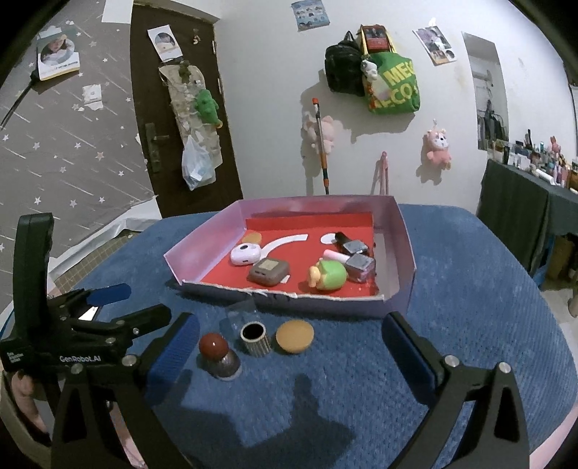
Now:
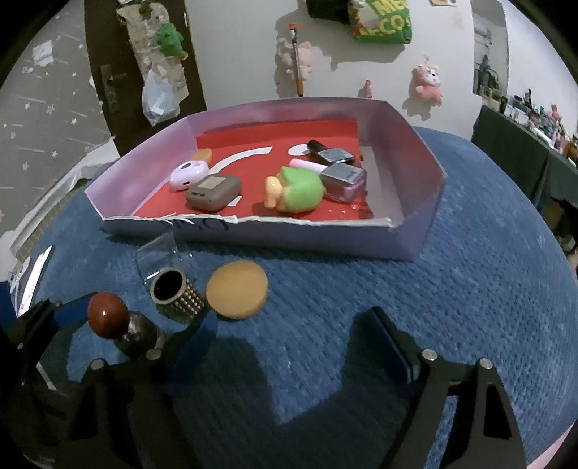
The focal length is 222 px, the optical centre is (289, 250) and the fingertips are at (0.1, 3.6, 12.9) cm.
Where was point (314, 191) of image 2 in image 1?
[341, 276]
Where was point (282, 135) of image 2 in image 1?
[315, 224]
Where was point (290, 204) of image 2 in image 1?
[326, 286]
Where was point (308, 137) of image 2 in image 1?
[335, 227]
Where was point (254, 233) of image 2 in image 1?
[305, 304]
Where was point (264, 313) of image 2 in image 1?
[310, 350]
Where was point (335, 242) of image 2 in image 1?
[353, 309]
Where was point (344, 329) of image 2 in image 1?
[357, 358]
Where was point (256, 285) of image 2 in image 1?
[307, 334]
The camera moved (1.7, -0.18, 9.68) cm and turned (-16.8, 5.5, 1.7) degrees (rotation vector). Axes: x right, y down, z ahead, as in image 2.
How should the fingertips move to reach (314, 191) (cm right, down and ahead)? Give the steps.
Same point in image 1: (341, 276)
Lens distortion: too large to triangulate
Estimated depth ≈ 16.3 cm
Right of the camera ≈ 1.9 cm
Down from the camera ≈ -4.5 cm
From the fingertips = (right, down, depth) - fingertips = (1.9, -4.5, 16.3) - (0.1, 3.6, 12.9) = (1.8, -8.1, 3.4) cm
If I closed now, would that point be between the fingertips? no
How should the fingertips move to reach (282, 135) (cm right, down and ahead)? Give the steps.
Same point in image 1: (315, 224)
Lens distortion: too large to triangulate
Estimated depth ≈ 29.0 cm
Right of the camera ≈ -1.0 cm
Down from the camera ≈ -16.7 cm
From the fingertips = (right, down, depth) - fingertips = (-1.0, -16.7, 29.0) - (0.1, 3.6, 12.9) = (-1.1, -20.3, 16.1) cm
If I closed now, would that point be between the fingertips? no
